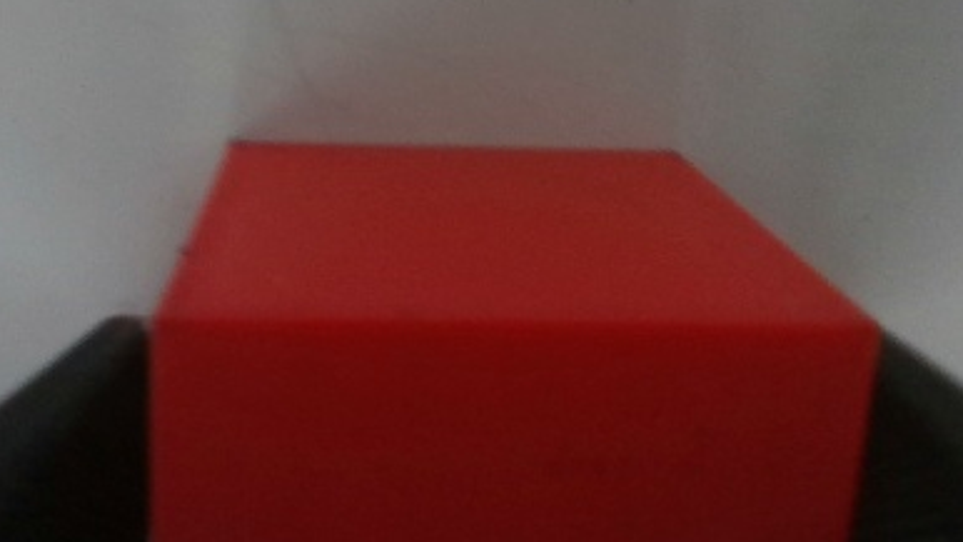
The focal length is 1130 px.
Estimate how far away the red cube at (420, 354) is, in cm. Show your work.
Real size ≈ 5.9 cm
Edges: (153, 354), (876, 354)
Size in pixels = 876 - 153 = 723 px
Depth = focal length · real size / size in pixels = 1130 · 5.9 / 723 = 9.2 cm
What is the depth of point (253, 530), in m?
0.089
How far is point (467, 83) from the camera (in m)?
0.127
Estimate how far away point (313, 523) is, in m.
0.089
